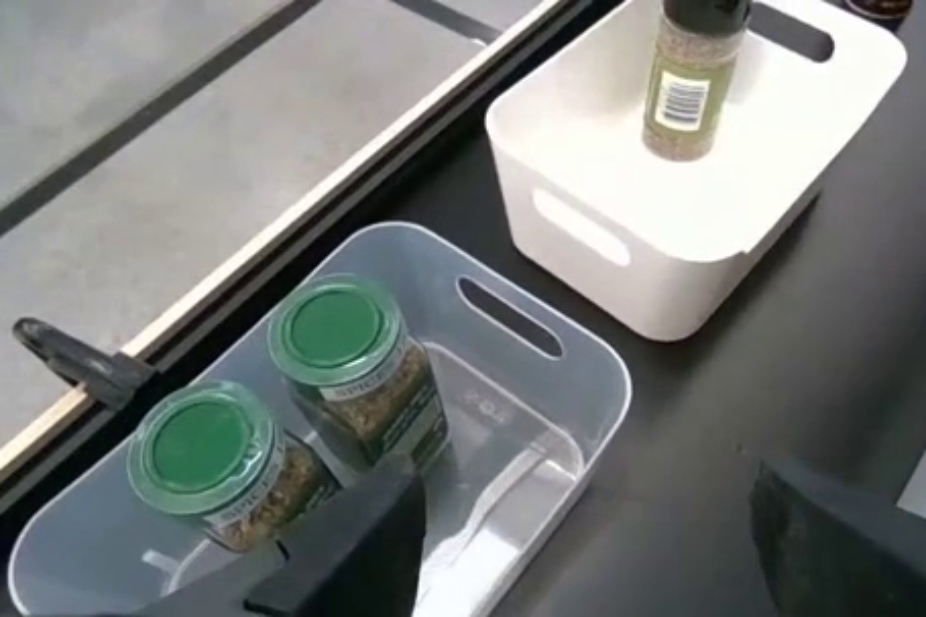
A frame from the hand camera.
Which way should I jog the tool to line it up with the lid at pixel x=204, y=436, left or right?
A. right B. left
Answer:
B.
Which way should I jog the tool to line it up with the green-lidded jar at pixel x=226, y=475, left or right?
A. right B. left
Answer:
B.
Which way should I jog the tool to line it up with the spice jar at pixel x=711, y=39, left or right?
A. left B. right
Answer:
B.
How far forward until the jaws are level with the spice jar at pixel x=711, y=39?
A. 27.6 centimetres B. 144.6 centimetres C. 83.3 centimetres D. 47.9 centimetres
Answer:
A.
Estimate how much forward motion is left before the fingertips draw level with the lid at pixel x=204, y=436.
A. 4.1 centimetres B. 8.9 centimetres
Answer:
B.
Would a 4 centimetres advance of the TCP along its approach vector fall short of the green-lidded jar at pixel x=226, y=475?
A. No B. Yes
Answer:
B.
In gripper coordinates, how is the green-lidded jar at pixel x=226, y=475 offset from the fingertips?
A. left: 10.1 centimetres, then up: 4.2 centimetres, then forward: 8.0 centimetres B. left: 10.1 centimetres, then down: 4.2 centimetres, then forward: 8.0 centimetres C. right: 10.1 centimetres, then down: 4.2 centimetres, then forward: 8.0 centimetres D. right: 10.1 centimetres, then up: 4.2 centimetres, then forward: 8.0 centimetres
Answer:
B.
